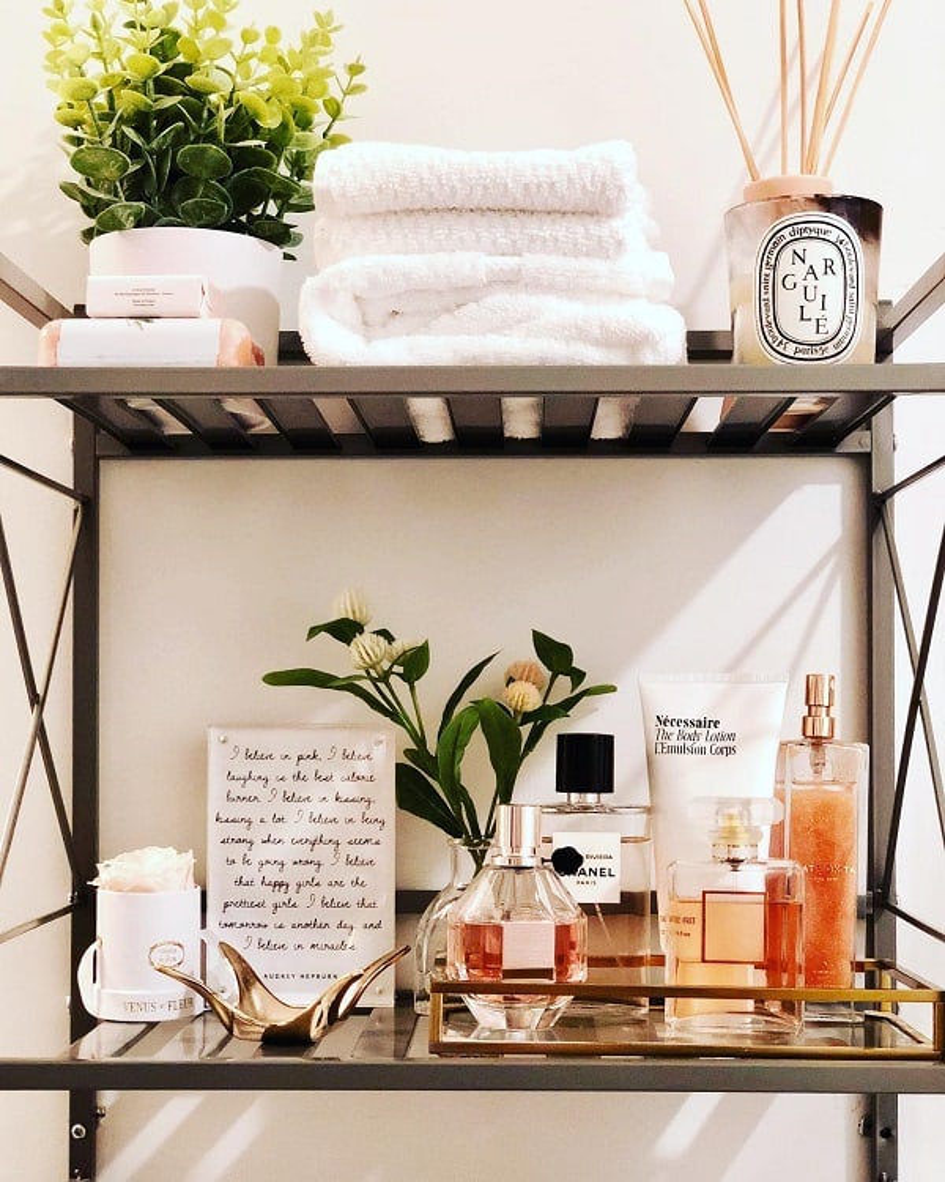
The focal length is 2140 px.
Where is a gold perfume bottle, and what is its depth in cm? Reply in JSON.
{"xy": [736, 927], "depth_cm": 107.7}
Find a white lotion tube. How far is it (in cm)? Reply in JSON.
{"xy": [706, 752], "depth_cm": 113.3}
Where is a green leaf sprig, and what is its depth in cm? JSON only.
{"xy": [459, 714], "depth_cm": 118.6}
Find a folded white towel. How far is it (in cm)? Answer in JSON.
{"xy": [479, 319], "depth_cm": 109.7}
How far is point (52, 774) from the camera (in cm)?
121.7
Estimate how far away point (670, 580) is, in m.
1.254
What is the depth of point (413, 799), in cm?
120.0
